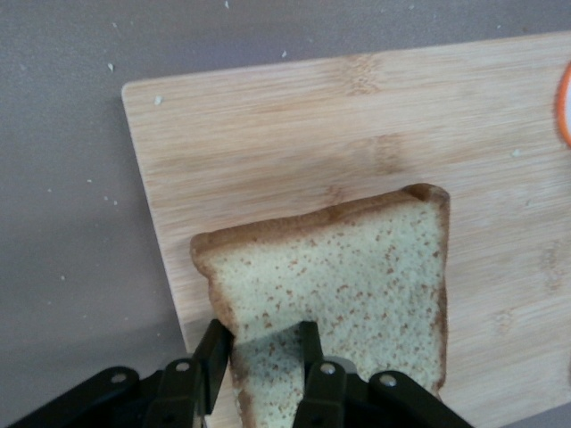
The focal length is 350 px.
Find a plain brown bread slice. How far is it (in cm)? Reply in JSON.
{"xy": [357, 276], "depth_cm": 15.4}
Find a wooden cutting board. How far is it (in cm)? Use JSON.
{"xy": [294, 125], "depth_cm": 15.0}
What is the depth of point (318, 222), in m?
0.15
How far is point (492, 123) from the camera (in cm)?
17.1
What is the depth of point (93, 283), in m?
0.16
